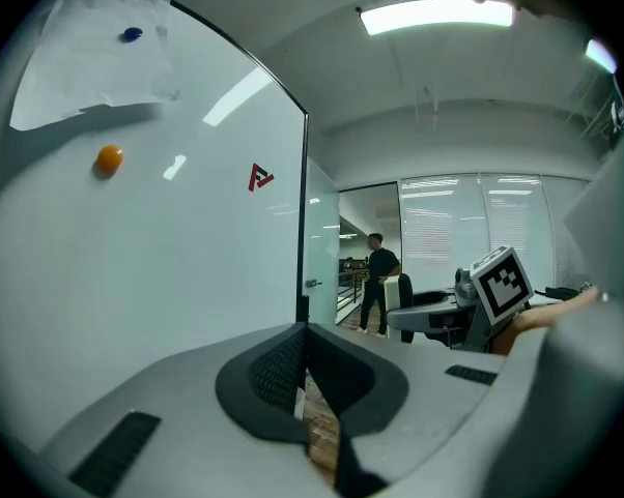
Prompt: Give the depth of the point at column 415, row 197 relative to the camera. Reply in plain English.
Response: About 6.2 ft.

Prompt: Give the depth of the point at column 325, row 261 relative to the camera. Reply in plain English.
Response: About 7.1 ft.

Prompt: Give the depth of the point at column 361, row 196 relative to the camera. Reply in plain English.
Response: About 8.3 ft.

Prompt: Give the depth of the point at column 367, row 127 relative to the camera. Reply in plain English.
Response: About 7.1 ft.

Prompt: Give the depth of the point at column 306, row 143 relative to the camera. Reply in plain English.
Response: About 1.4 ft.

